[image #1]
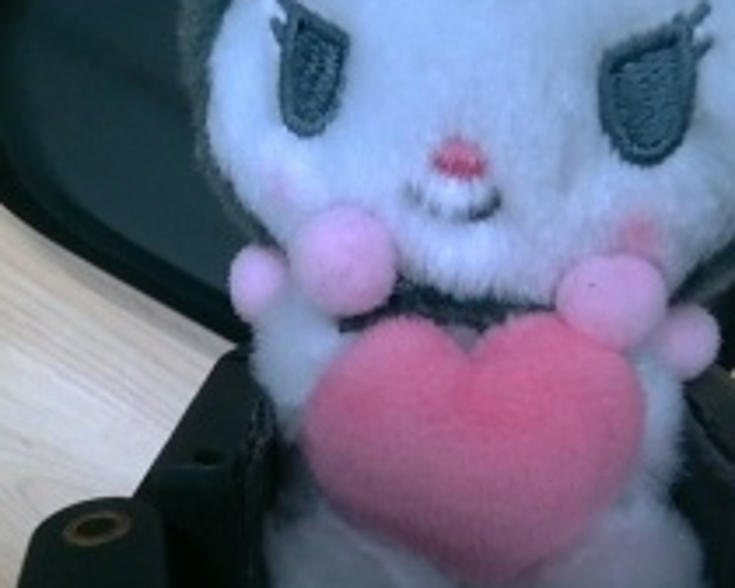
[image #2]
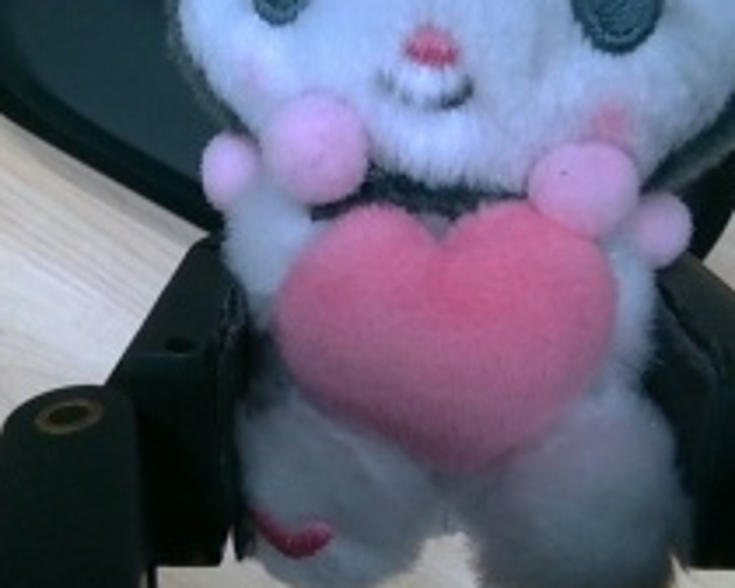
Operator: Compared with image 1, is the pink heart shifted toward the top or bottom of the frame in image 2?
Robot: Top
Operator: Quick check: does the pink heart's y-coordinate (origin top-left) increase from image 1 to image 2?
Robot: No
